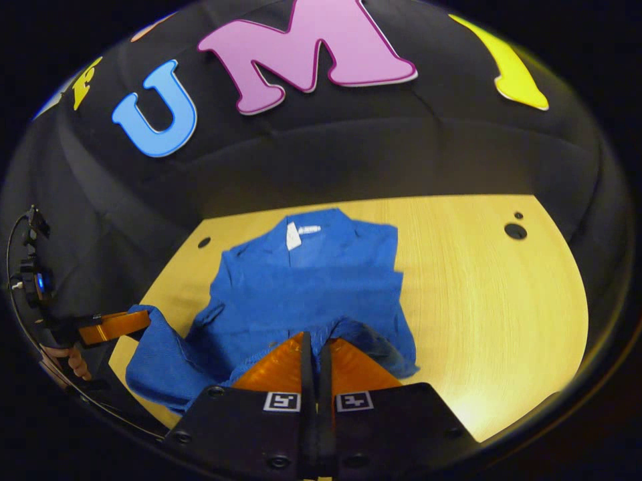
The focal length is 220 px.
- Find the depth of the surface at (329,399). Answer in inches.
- 2.5in
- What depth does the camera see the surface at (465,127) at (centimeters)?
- 27.7cm
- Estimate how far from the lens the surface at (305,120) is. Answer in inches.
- 13.9in
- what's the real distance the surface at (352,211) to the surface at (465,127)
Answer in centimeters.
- 34.3cm
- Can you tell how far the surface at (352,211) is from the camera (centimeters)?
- 50.1cm
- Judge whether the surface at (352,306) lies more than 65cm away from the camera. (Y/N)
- N
